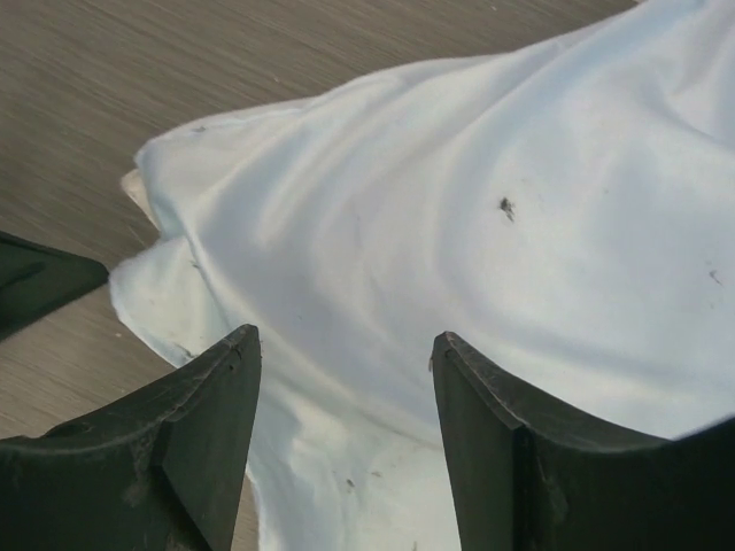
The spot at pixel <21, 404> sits 0.390 metres from the camera.
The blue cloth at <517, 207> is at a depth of 0.275 metres.
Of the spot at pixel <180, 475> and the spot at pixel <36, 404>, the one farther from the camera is the spot at pixel <36, 404>.
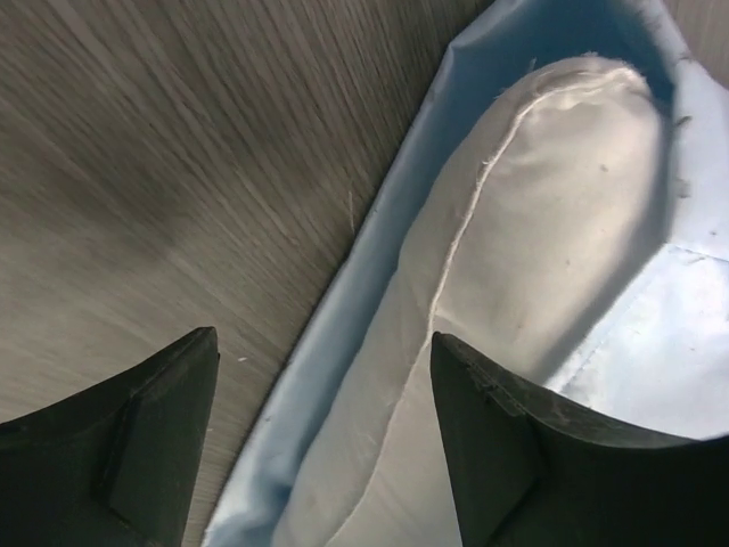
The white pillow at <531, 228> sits 0.147 metres from the camera.
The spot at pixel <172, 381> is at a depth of 0.103 metres.
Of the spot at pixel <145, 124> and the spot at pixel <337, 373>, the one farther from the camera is the spot at pixel <337, 373>.
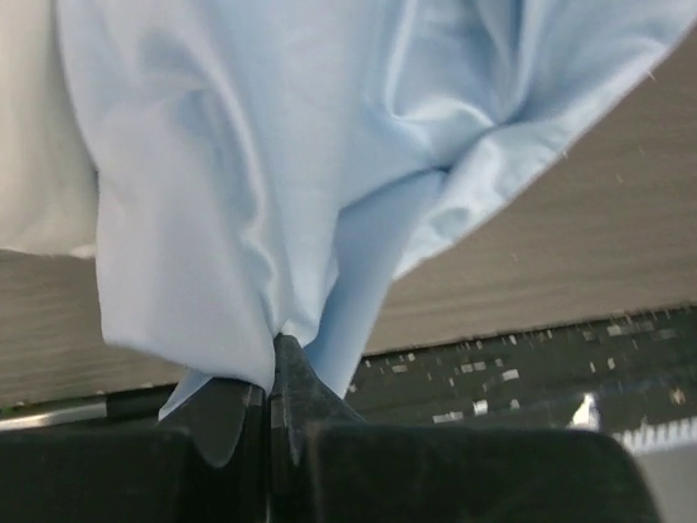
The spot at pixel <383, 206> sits 0.230 metres from the camera.
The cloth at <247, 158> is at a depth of 0.176 metres.
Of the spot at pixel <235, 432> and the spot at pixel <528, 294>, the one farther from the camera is the spot at pixel <528, 294>.
